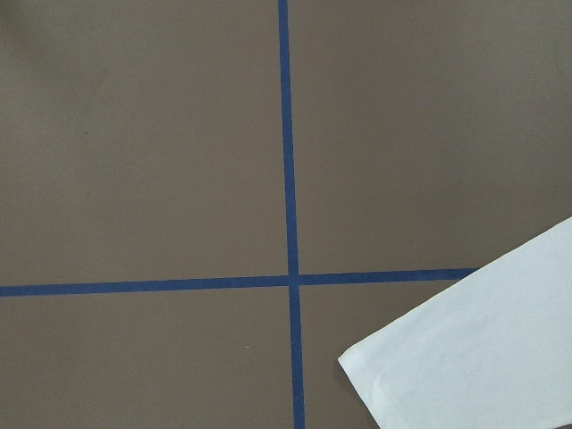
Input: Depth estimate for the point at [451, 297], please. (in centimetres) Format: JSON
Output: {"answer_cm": 38.9}
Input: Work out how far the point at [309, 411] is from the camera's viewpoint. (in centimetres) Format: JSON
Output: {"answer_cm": 38.1}
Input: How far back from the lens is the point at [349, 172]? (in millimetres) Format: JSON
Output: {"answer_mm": 413}
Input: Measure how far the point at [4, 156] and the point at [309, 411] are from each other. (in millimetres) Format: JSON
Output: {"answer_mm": 400}
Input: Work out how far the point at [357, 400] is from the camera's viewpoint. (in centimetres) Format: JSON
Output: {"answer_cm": 38.2}
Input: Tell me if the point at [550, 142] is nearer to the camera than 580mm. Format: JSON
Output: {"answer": true}
